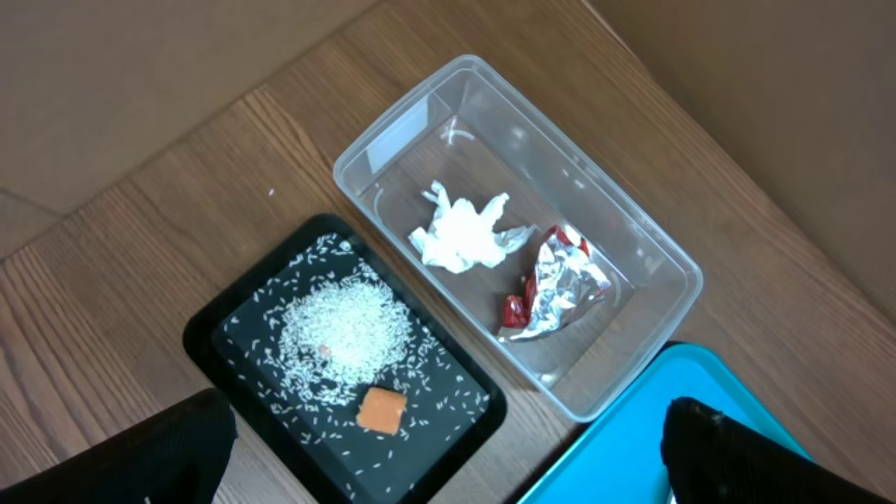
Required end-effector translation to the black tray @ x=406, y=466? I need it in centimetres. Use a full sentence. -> The move that takes the tool tip to the black tray @ x=406, y=466, in its own frame, is 4.2 cm to the left, 31.2 cm down and 23.7 cm forward.
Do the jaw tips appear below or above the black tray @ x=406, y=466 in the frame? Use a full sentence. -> The jaw tips appear above the black tray @ x=406, y=466 in the frame.
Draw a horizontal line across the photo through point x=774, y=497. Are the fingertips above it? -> Yes.
